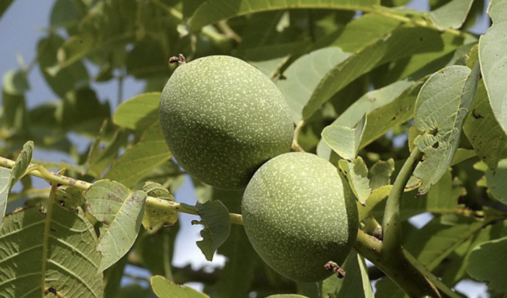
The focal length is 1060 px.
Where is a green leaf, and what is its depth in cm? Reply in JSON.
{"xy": [372, 61], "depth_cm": 43.2}
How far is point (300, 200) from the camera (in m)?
0.337
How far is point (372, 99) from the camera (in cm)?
42.4
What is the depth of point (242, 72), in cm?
35.8
